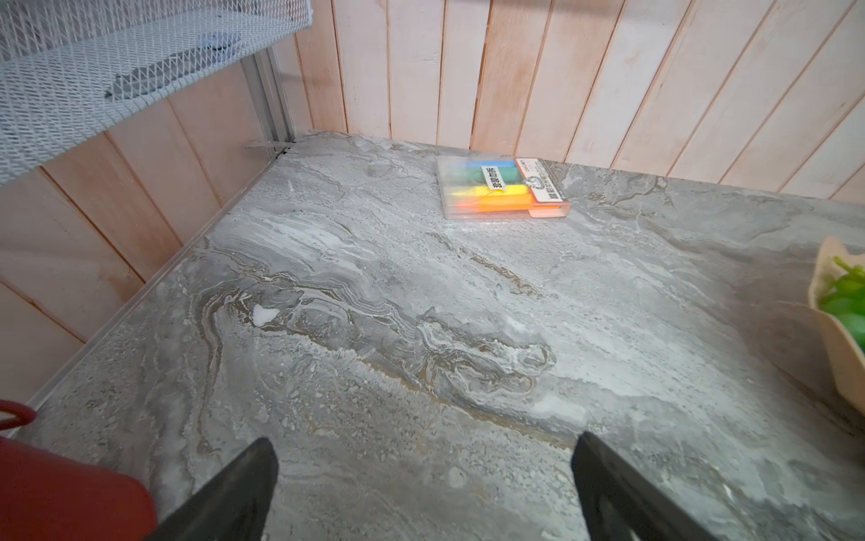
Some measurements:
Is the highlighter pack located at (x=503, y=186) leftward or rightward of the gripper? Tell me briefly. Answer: Right, no doubt.
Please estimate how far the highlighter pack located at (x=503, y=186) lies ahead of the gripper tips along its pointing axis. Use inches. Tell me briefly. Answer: Something like 10.9 inches.
